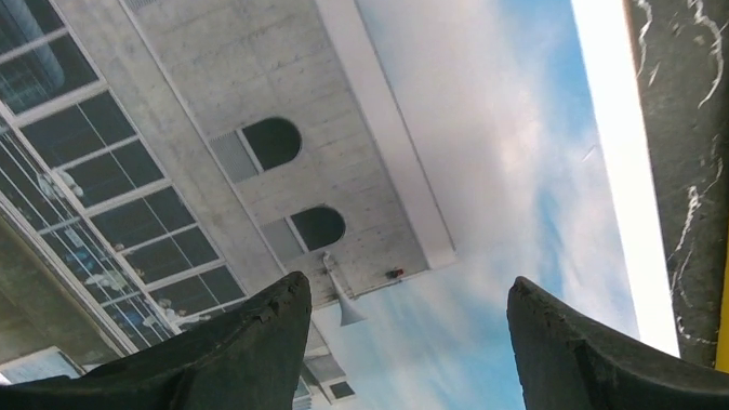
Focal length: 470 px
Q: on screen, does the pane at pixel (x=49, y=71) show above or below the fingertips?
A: The pane at pixel (x=49, y=71) appears above the fingertips in the picture.
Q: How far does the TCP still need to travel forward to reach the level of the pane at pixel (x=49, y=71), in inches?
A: 2.0 inches from the fingertips.
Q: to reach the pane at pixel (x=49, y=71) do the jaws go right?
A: no
